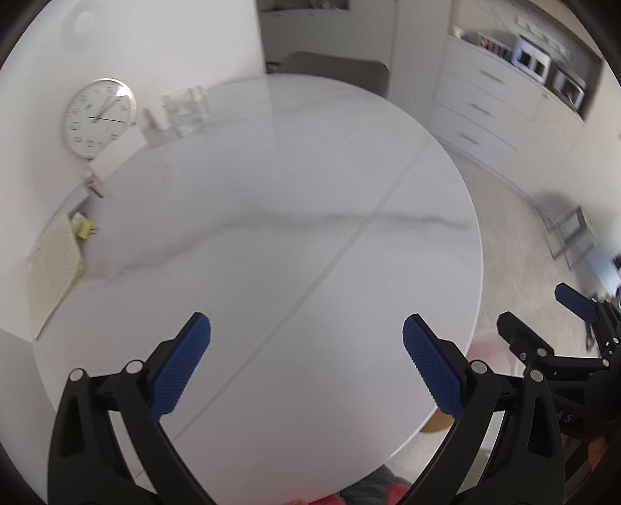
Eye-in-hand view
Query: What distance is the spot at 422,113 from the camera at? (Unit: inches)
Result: 62.3 inches or so.
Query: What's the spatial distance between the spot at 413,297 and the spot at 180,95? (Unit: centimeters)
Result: I'd say 70.4 centimeters.
